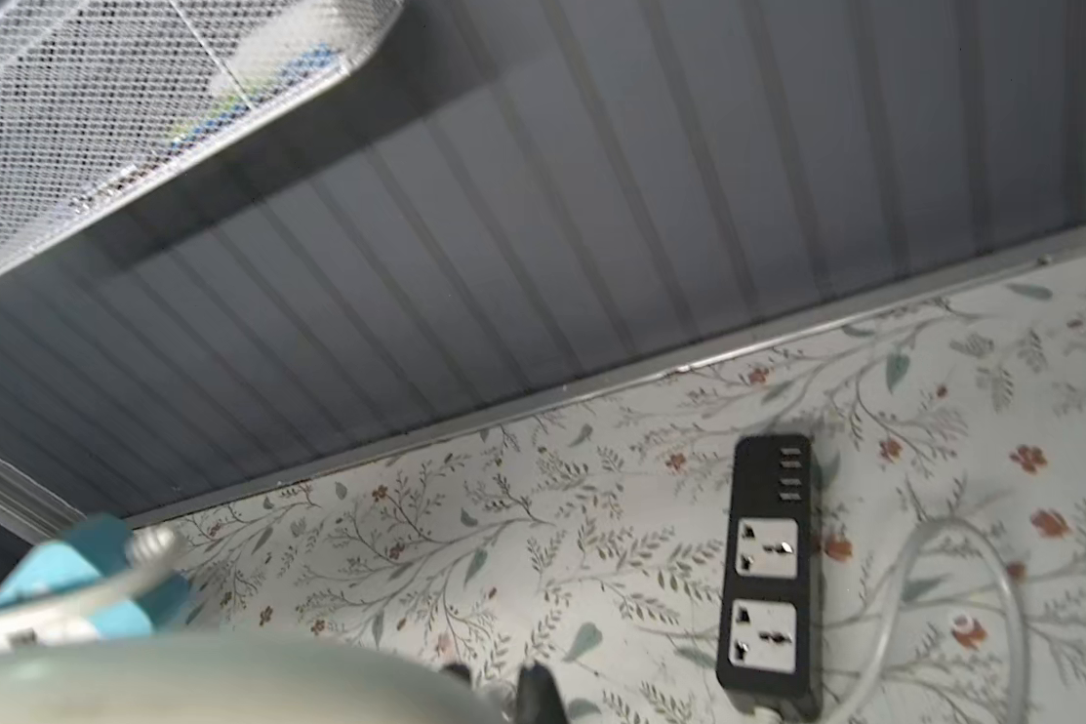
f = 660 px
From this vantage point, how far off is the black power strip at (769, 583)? It's roughly 0.380 metres from the lens.
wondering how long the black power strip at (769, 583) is Around 0.156 metres long.
